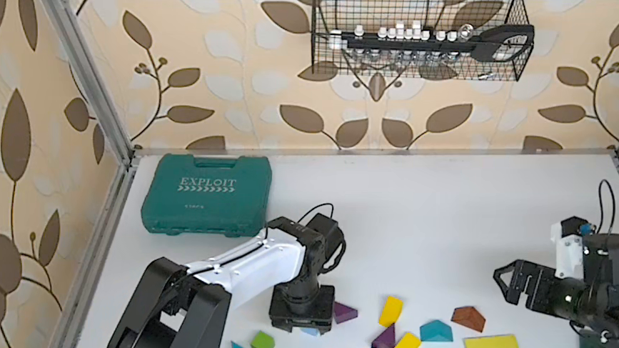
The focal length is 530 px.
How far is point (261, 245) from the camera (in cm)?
64.7
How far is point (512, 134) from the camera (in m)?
1.226
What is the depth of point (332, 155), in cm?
125.1
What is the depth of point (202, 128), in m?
1.211
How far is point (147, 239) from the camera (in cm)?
107.9
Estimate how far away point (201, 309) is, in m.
0.507
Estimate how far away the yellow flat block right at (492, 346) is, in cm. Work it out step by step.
Real size ≈ 10.1 cm
Edges: (463, 346), (520, 346)
Size in the image = 520 − 463 = 57 px
Distance = focal length × real size / size in the image = 530 × 10.1 / 57 = 93.9 cm
